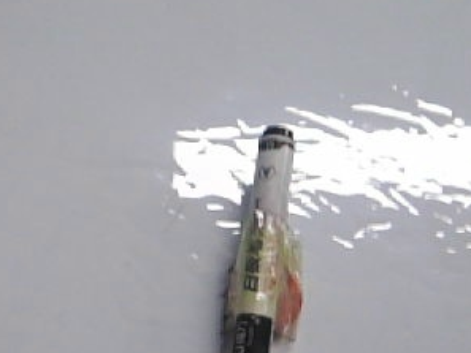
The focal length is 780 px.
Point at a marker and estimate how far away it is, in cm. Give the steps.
Position in the image: (257, 280)
Edges: (230, 294), (277, 302)
Apparent size = sqrt((277 - 230)**2 + (302 - 294)**2) = 48 px
Real size ~ 1.9 cm
Depth = focal length * real size / apparent size = 780 * 1.9 / 48 = 30.9 cm
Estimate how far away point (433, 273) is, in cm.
33.4
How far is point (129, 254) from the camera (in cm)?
32.9
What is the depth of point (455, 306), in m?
0.329
